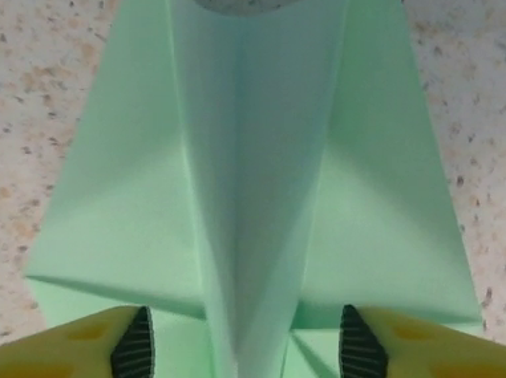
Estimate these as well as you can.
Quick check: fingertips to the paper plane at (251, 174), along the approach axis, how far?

Roughly 5.6 centimetres.

